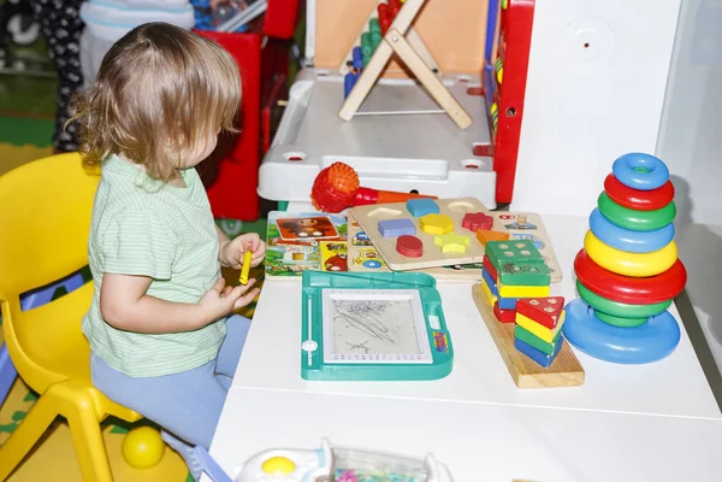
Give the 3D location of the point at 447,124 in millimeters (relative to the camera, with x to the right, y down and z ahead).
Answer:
(157, -212, 1627)

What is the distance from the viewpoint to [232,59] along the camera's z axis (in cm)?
113

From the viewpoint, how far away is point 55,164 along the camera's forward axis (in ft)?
4.30

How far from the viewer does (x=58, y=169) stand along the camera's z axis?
131cm

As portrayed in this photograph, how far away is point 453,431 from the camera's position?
2.98 ft

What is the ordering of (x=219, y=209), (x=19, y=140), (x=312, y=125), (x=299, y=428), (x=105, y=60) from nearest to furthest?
(x=299, y=428)
(x=105, y=60)
(x=312, y=125)
(x=219, y=209)
(x=19, y=140)

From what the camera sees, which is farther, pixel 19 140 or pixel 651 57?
pixel 19 140

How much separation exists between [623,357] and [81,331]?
810 mm

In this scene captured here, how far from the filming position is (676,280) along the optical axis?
103 cm

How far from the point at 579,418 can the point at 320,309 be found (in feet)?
1.10

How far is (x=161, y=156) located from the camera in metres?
1.07

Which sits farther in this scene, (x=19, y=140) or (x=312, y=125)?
(x=19, y=140)

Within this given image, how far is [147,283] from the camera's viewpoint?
3.53 ft

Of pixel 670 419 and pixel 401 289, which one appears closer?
pixel 670 419

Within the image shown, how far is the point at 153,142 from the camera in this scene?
3.48ft

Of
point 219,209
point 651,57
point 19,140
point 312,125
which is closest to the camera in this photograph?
point 651,57

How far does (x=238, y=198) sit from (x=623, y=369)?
1279 millimetres

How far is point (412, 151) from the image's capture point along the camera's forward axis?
1.51m

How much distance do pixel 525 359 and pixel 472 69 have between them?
1.01 meters

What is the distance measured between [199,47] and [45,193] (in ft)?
1.25

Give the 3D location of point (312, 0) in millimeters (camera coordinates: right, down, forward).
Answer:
(-99, -487, 1810)

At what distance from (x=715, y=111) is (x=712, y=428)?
1.76 feet

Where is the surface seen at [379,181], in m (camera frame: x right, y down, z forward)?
(0.03, -0.10, 1.43)
